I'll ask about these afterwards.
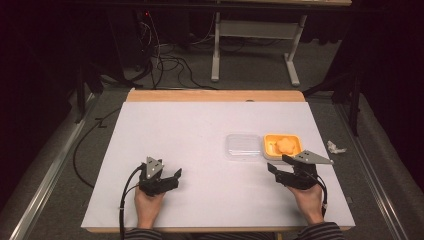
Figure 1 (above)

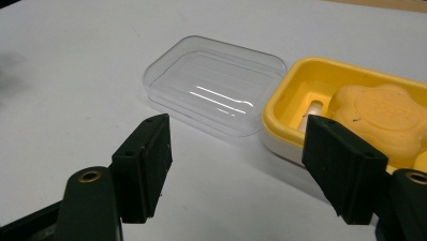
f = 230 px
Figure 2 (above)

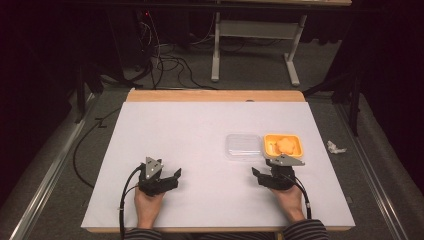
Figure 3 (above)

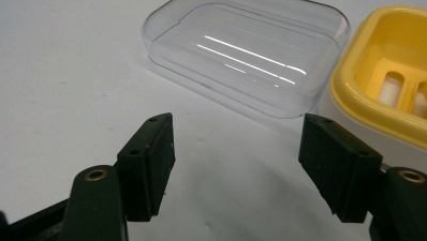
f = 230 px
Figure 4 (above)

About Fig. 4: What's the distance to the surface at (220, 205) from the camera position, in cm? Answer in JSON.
{"estimate_cm": 11.0}
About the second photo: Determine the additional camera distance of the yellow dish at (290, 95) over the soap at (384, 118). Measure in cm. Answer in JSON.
{"estimate_cm": 5.3}
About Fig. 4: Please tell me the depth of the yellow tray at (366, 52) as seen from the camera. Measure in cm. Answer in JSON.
{"estimate_cm": 12.5}
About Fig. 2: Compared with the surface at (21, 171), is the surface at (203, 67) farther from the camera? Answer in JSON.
{"estimate": true}
